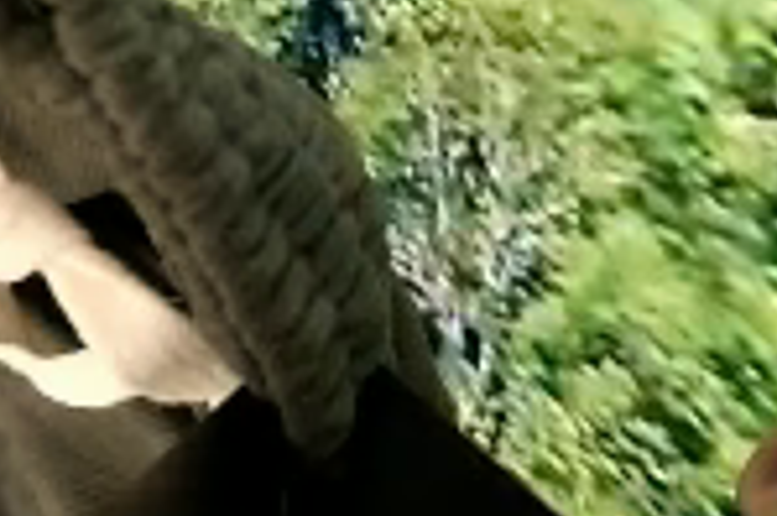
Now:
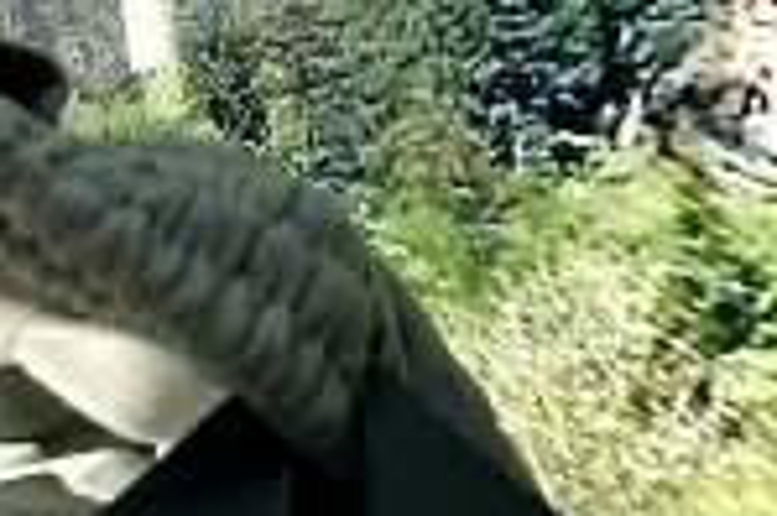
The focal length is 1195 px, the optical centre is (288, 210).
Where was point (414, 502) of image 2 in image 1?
on the gripper
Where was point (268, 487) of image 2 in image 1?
on the gripper
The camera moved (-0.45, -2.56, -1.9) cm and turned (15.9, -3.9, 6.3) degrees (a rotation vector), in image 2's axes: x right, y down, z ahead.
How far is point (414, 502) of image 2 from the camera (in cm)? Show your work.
Same point in image 1: it moves with the camera, so can't triangulate
Depth ≈ 11.7 cm
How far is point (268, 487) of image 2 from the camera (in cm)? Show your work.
Same point in image 1: it moves with the camera, so can't triangulate
Depth ≈ 12.2 cm
